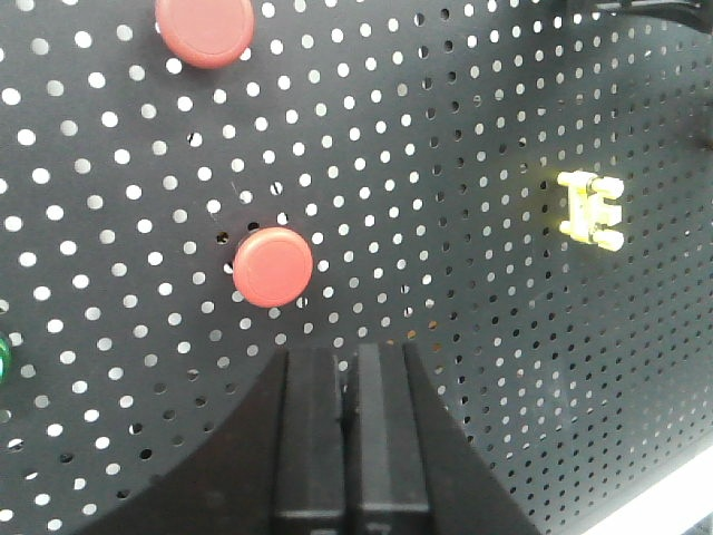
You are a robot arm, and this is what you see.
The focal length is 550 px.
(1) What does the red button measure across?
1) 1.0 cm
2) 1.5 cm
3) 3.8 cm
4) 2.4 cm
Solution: 3
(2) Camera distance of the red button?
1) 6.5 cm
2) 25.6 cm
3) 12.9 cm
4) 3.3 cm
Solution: 2
